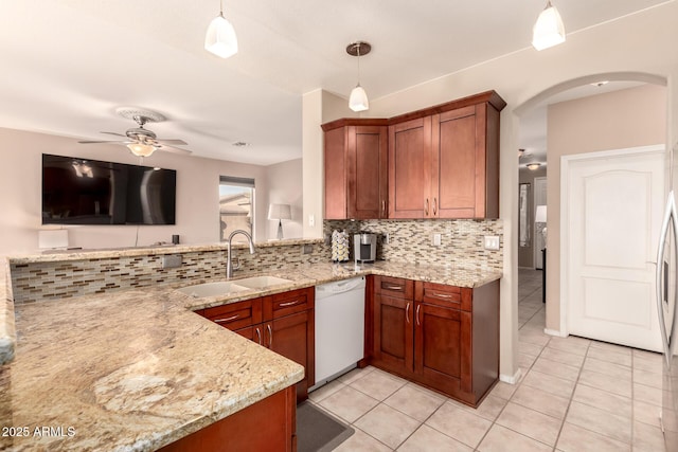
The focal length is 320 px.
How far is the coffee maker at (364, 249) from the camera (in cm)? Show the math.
Endpoints: (365, 232), (365, 262)
Physical span ~ 29.5 cm
Apparent span = 262 - 232 = 30 px
Depth = focal length * physical span / apparent span = 320 * 29.5 / 30 = 314.7 cm
